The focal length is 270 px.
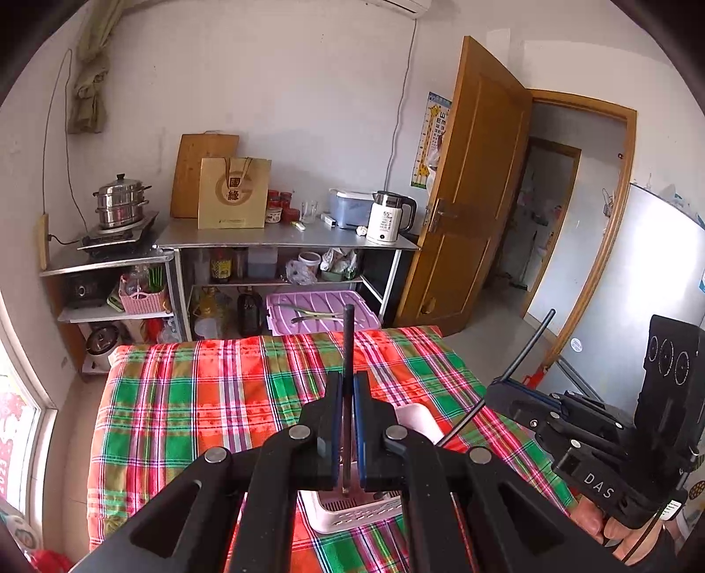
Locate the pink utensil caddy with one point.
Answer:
[361,516]

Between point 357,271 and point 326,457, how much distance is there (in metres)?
1.604

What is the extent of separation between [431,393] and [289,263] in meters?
1.165

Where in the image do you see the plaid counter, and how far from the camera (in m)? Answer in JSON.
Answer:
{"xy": [198, 396], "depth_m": 0.397}

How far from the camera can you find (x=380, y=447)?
0.077m

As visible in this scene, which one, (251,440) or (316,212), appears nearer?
(251,440)

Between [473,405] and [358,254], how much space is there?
1245mm

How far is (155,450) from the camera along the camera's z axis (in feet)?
0.938

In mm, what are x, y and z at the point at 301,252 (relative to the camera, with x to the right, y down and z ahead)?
(-278, -327, 1542)

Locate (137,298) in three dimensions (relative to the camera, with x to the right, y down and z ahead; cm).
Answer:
(-88.0, -4.3, 87.2)

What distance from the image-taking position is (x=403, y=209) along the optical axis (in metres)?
1.217

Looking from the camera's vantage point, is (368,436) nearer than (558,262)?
Yes

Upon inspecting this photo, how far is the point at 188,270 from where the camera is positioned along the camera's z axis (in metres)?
1.161

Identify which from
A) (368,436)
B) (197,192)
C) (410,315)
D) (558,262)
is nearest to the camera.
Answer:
(368,436)

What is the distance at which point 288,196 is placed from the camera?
1.356 m

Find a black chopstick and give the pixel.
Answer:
(347, 352)

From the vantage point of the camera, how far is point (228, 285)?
1337 millimetres

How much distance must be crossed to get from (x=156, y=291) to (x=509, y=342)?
259.2 centimetres

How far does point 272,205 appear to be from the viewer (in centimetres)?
127.5

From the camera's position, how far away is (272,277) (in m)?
1.443
